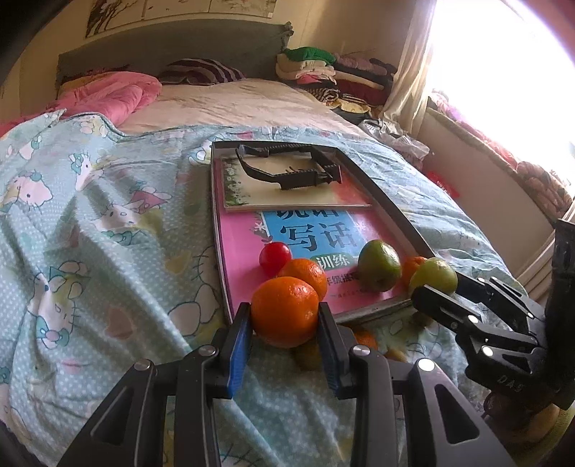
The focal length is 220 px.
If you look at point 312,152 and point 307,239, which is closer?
point 307,239

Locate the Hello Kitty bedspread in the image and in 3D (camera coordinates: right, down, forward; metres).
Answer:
(108, 229), at (-0.196, -0.023, 0.186)

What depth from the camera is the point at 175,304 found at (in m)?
0.16

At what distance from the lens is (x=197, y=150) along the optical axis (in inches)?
12.80

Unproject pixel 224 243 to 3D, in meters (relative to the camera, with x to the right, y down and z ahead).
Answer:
(-0.060, -0.007, 0.210)

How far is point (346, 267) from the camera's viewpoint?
0.710 ft

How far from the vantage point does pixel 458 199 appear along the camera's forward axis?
4.004 ft

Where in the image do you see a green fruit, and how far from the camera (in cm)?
(379, 266), 18.3 cm

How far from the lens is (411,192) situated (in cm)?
38.2

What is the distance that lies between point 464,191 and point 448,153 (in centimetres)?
31.2

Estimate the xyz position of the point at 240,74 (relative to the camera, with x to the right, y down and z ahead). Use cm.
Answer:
(-31.7, -124.5, 116.2)

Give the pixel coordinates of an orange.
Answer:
(306,275)

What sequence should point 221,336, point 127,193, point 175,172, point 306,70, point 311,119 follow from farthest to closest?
point 306,70, point 311,119, point 175,172, point 127,193, point 221,336

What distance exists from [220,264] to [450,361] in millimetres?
240

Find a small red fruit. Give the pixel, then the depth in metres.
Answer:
[275,256], 0.180 metres

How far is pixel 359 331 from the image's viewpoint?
159 millimetres

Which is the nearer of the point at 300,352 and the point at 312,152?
the point at 300,352

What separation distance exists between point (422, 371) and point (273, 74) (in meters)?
2.12

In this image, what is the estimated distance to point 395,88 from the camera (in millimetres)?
1242

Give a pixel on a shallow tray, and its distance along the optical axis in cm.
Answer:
(392,211), 27.3 cm

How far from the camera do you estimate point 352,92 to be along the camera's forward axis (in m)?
1.36

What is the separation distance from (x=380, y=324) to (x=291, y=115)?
682mm
